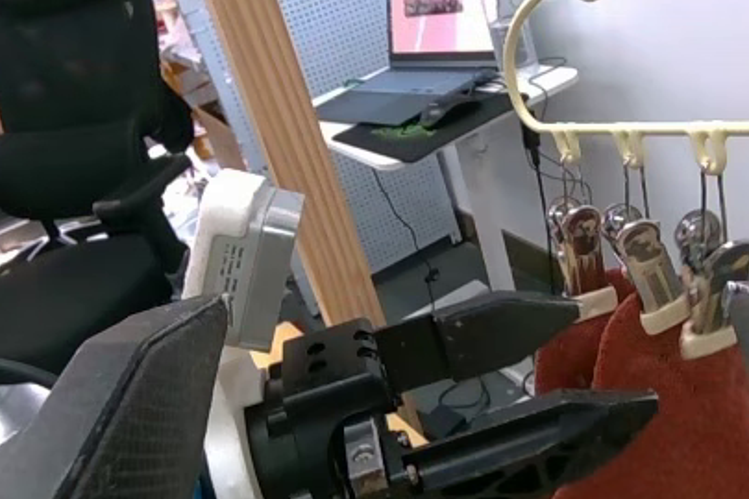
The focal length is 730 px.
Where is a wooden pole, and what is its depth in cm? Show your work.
Position in the image: (259, 52)
Edges: (232, 67), (292, 46)
Apparent size = √((292 − 232)² + (67 − 46)²) = 64 px
Physical size ≈ 4.6 cm
Distance from the camera = focal length × physical size / apparent size = 730 × 4.6 / 64 = 52.5 cm
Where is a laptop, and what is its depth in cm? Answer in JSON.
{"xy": [437, 8], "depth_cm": 140.8}
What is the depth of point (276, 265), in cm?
20.3
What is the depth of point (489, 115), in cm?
114.0
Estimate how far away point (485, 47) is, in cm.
131.1
